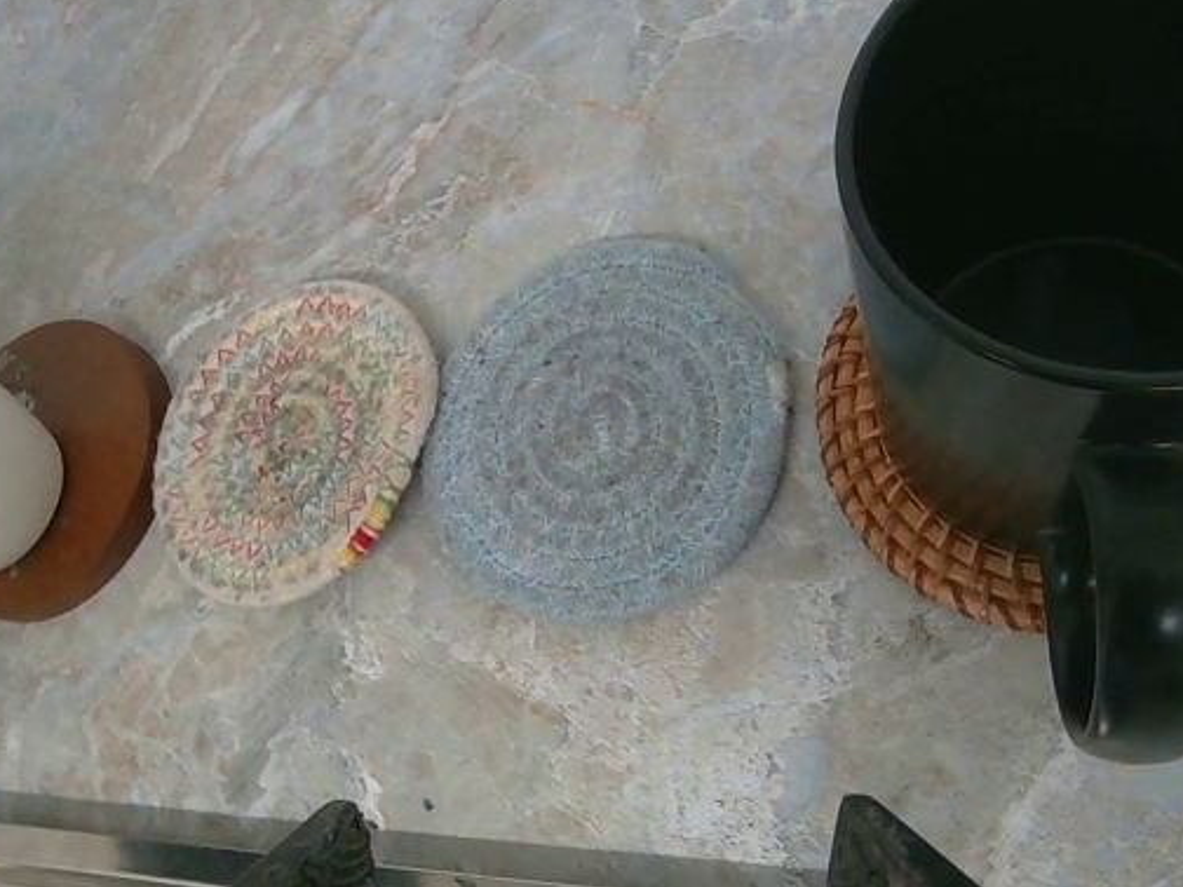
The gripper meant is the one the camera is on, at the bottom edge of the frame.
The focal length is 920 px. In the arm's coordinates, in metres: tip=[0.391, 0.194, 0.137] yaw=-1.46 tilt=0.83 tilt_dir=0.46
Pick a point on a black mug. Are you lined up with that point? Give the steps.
Black mug: at (1078, 134)
Where the gripper would land, going straight down: (796, 827)
Error right in the image ≈ 0.071 m
Error up in the image ≈ 0.126 m
Image right, in the arm's axes = (cos(yaw), sin(yaw)) = (cos(-1.46), sin(-1.46)) = (0.111, -0.994)
Image up, in the arm's axes = (-sin(yaw), cos(yaw)) = (0.994, 0.111)
Move = error right × image right + error up × image up = 0.071 × (0.111, -0.994) + 0.126 × (0.994, 0.111) = (0.133, -0.057) m
New position = tip + move = (0.391, 0.194) + (0.133, -0.057) = (0.524, 0.137) m
Distance to move = √(0.133² + (-0.057)²) = 0.145 m
Lined up (within 0.02 m)? 0.145 ≥ 0.02, so no
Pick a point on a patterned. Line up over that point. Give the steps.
Patterned: at (292, 439)
Where the gripper would land, going straight down: (796, 827)
Error right in the image ≈ -0.143 m
Error up in the image ≈ 0.114 m
Image right, in the arm's axes = (cos(yaw), sin(yaw)) = (cos(-1.46), sin(-1.46)) = (0.111, -0.994)
Image up, in the arm's axes = (-sin(yaw), cos(yaw)) = (0.994, 0.111)
Move = error right × image right + error up × image up = -0.143 × (0.111, -0.994) + 0.114 × (0.994, 0.111) = (0.097, 0.155) m
New position = tip + move = (0.391, 0.194) + (0.097, 0.155) = (0.488, 0.349) m
Distance to move = √(0.097² + 0.155²) = 0.183 m
Already lined up (within 0.02 m)? 0.183 ≥ 0.02, so no
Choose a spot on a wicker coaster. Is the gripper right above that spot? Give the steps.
Wicker coaster: at (989, 583)
Where the gripper would land, going straight down: (796, 827)
Error right in the image ≈ 0.047 m
Error up in the image ≈ 0.051 m
Image right, in the arm's axes = (cos(yaw), sin(yaw)) = (cos(-1.46), sin(-1.46)) = (0.111, -0.994)
Image up, in the arm's axes = (-sin(yaw), cos(yaw)) = (0.994, 0.111)
Move = error right × image right + error up × image up = 0.047 × (0.111, -0.994) + 0.051 × (0.994, 0.111) = (0.056, -0.041) m
New position = tip + move = (0.391, 0.194) + (0.056, -0.041) = (0.447, 0.153) m
Distance to move = √(0.056² + (-0.041)²) = 0.069 m
Lined up (within 0.02 m)? 0.069 ≥ 0.02, so no
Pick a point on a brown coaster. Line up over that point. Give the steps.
Brown coaster: at (83, 376)
Where the gripper would land, going straight down: (796, 827)
Error right in the image ≈ -0.232 m
Error up in the image ≈ 0.149 m
Image right, in the arm's axes = (cos(yaw), sin(yaw)) = (cos(-1.46), sin(-1.46)) = (0.111, -0.994)
Image up, in the arm's axes = (-sin(yaw), cos(yaw)) = (0.994, 0.111)
Move = error right × image right + error up × image up = -0.232 × (0.111, -0.994) + 0.149 × (0.994, 0.111) = (0.122, 0.247) m
New position = tip + move = (0.391, 0.194) + (0.122, 0.247) = (0.513, 0.441) m
Distance to move = √(0.122² + 0.247²) = 0.275 m
Already lined up (within 0.02 m)? 0.275 ≥ 0.02, so no
